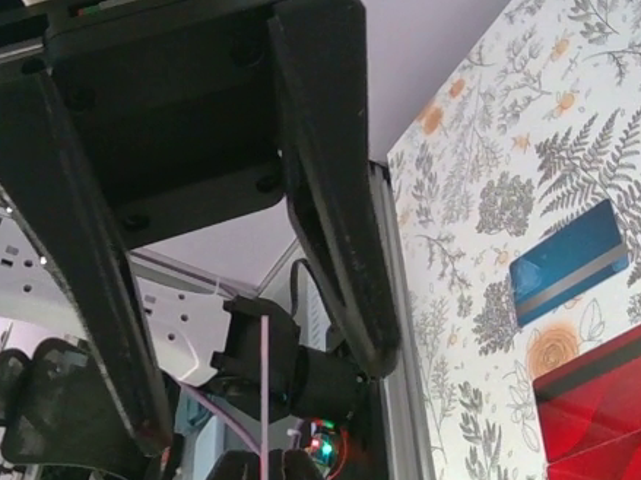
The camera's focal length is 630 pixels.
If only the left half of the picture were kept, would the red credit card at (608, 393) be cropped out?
yes
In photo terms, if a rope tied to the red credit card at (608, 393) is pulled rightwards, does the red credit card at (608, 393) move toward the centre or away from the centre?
away from the centre
